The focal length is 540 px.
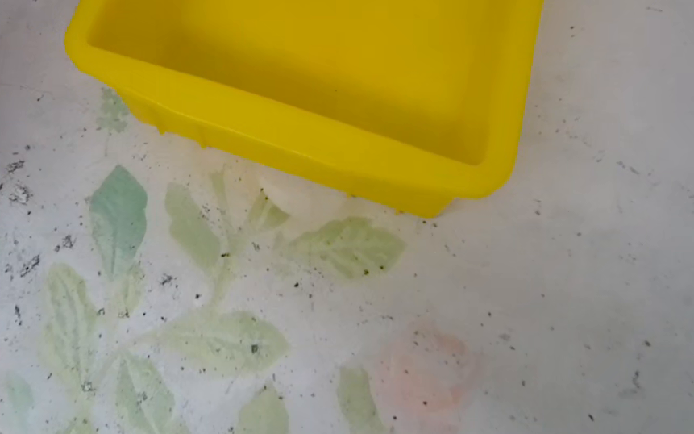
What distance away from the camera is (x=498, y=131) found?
0.655ft

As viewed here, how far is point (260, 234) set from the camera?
261 mm

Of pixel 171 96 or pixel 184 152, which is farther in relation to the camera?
pixel 184 152

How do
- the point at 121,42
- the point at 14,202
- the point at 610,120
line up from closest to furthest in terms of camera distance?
the point at 121,42 < the point at 14,202 < the point at 610,120

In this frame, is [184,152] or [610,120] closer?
[184,152]

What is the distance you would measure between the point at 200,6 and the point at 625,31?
220 millimetres

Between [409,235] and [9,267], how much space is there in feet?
0.64

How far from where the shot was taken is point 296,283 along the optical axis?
0.846ft

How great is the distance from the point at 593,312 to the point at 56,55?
0.29 metres

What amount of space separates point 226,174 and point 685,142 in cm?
21.9

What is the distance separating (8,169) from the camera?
253mm

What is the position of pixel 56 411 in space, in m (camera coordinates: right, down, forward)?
(-0.134, 0.084, 0.236)

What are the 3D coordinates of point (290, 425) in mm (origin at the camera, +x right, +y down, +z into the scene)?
(-28, 85, 246)

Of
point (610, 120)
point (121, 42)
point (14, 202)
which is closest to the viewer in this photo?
point (121, 42)

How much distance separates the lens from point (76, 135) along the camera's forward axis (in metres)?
0.26

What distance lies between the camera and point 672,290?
10.74 inches

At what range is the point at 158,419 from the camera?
0.788 feet

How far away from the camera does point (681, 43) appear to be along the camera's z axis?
0.30 metres

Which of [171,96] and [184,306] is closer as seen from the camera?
[171,96]

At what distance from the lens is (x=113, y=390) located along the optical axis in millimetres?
241

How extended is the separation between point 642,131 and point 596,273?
0.07 meters

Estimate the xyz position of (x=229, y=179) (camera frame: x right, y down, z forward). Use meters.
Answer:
(-0.061, -0.017, 0.264)
